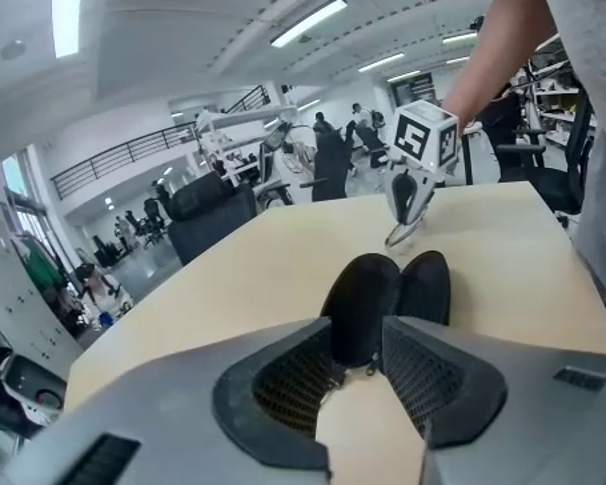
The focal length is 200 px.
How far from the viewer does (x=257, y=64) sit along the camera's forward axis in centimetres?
289.7

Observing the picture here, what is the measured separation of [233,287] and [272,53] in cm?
396.7

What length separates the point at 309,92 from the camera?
4.769 meters

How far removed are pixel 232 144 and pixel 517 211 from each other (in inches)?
130.52

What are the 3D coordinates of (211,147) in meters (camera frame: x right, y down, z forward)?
(-1.423, -1.367, 2.817)

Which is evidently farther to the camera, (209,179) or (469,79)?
(209,179)

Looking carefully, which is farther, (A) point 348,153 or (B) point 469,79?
(A) point 348,153

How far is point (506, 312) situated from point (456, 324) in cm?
6.2

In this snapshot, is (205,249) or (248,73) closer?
(205,249)

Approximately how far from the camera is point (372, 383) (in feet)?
0.575

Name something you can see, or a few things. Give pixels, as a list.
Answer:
- case (377,300)

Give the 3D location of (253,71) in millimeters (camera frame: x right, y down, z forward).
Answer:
(-1099, -3123, 3086)

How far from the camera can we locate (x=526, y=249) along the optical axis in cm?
18.1

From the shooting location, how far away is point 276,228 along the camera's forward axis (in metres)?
0.679

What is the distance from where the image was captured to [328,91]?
4662 mm

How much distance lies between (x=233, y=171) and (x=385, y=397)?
10.583ft

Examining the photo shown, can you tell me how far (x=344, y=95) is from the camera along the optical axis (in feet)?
15.103

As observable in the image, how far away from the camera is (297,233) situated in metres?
0.570
